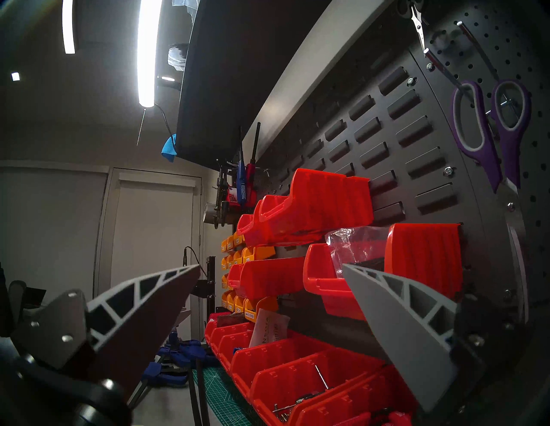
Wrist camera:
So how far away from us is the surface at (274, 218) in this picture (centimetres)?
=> 29.3 cm or so.
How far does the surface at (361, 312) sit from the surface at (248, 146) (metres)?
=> Roughly 1.178 m in a straight line.
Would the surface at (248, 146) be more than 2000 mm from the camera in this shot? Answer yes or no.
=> No.
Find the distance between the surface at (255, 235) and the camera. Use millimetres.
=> Somewhere near 380 mm.
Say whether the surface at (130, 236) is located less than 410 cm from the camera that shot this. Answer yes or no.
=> Yes.
